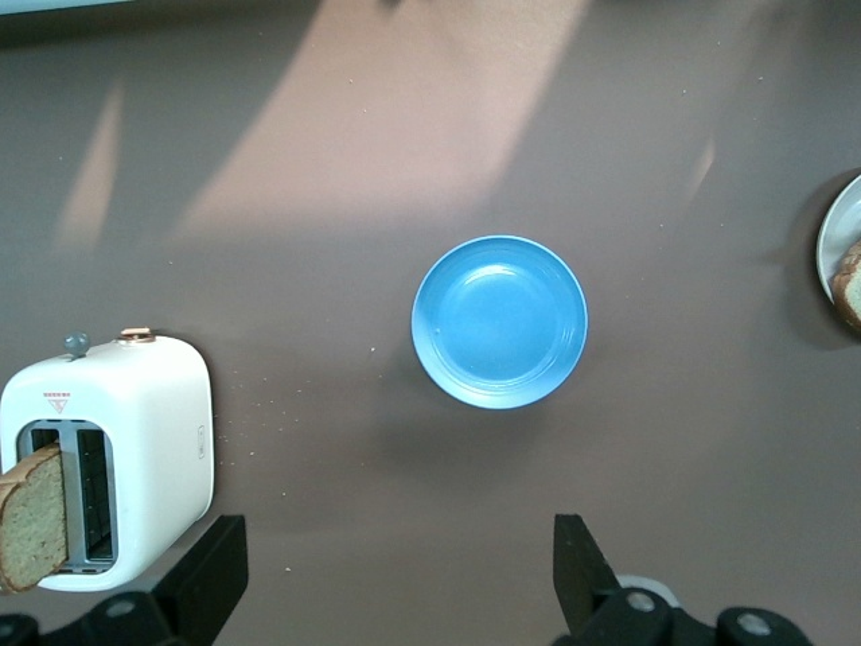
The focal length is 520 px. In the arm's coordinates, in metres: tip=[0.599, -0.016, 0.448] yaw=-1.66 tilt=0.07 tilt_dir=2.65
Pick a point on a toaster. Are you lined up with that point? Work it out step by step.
Toaster: at (124, 404)
Going straight down, the gripper lands at: (437, 322)
Gap right in the image ≈ -0.281 m
Gap up in the image ≈ -0.047 m
Image right, in the arm's axes = (cos(yaw), sin(yaw)) = (cos(-1.66), sin(-1.66)) = (-0.089, -0.996)
Image up, in the arm's axes = (-sin(yaw), cos(yaw)) = (0.996, -0.089)
Move = gap right × image right + gap up × image up = -0.281 × (-0.089, -0.996) + (-0.047) × (0.996, -0.089) = (-0.022, 0.284) m
New position = tip + move = (0.599, -0.016) + (-0.022, 0.284) = (0.577, 0.268) m
Length of the move = √((-0.022)² + 0.284²) = 0.285 m
Lined up (within 0.02 m)? 0.285 ≥ 0.02, so no
